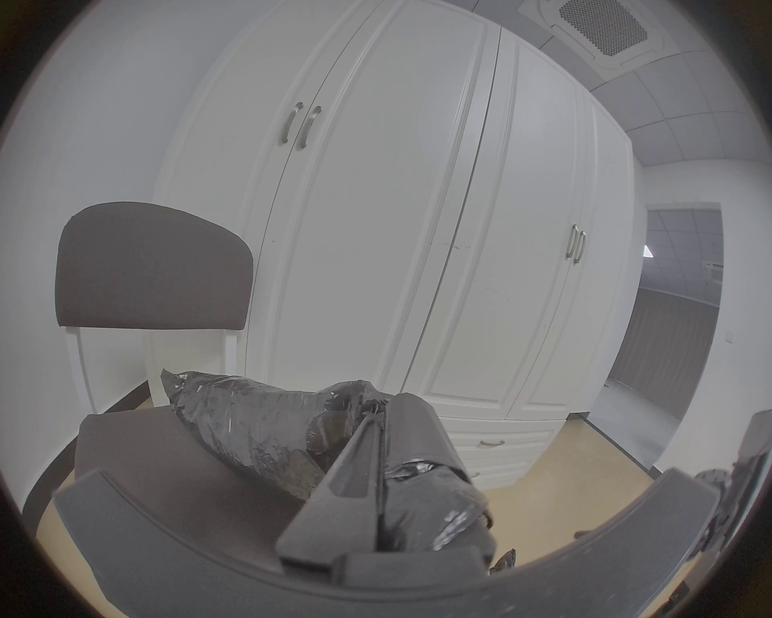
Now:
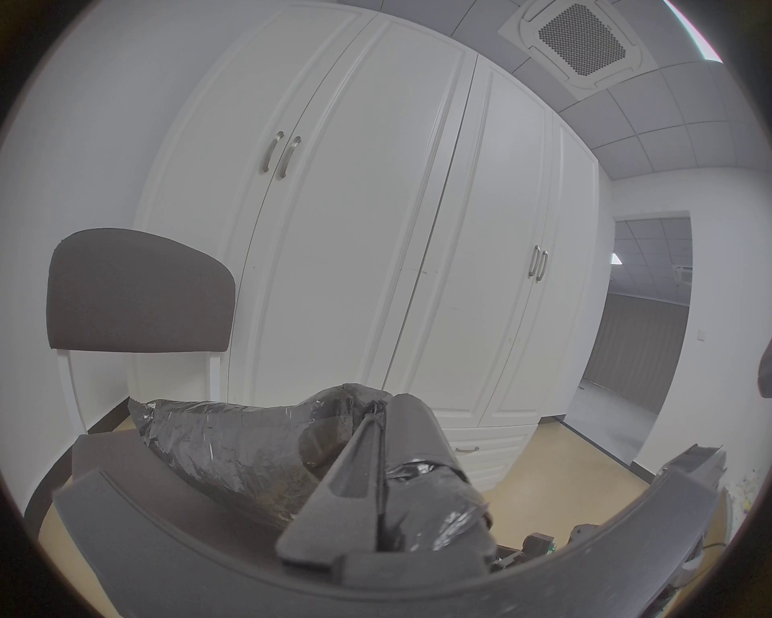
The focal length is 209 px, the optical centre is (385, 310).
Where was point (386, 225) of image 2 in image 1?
[414, 195]
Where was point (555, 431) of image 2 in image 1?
[578, 429]
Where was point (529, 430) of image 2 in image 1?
[556, 426]
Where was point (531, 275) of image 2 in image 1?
[568, 257]
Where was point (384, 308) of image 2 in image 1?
[412, 286]
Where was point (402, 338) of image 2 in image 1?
[430, 319]
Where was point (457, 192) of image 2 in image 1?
[490, 163]
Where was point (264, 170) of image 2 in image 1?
[283, 142]
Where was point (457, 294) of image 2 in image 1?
[491, 273]
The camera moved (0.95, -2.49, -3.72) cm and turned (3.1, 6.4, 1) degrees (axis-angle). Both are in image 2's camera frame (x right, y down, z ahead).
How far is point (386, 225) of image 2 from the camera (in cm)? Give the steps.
Same point in image 1: (414, 195)
Lens distortion: too large to triangulate
Estimated depth ≈ 46.4 cm
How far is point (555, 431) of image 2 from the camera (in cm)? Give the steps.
Same point in image 1: (578, 429)
Lens distortion: too large to triangulate
Estimated depth ≈ 153.4 cm
